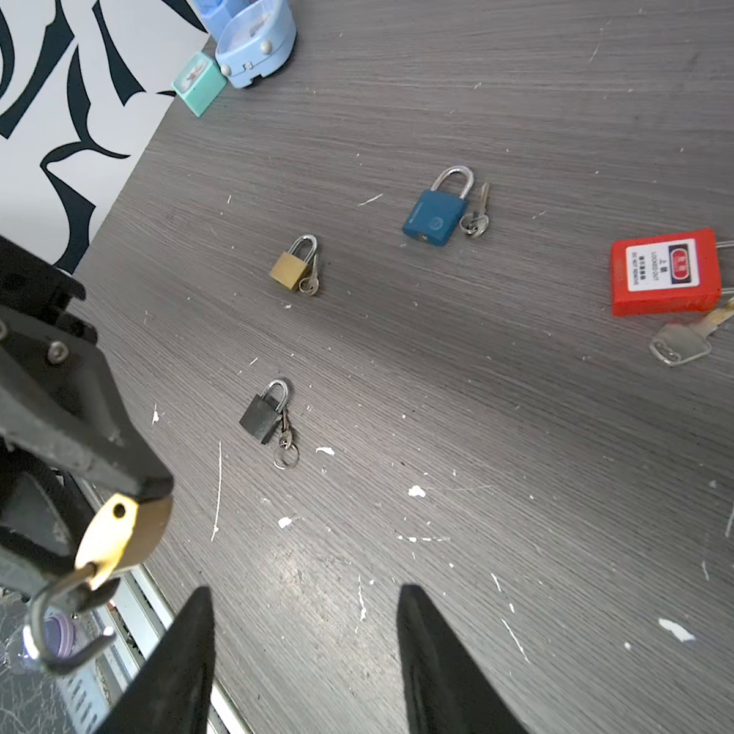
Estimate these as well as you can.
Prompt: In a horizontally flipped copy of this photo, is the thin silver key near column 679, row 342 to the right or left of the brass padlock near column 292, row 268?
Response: left

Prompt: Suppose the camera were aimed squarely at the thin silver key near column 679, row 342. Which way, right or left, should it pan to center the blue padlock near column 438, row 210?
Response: left

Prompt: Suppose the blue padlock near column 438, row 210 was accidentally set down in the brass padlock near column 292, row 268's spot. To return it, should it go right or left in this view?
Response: right

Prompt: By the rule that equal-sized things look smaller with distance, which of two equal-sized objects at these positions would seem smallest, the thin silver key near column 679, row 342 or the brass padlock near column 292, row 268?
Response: the brass padlock

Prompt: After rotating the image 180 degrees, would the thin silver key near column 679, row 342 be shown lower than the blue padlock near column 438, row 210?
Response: no

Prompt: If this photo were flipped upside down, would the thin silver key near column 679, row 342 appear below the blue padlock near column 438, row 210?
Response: no

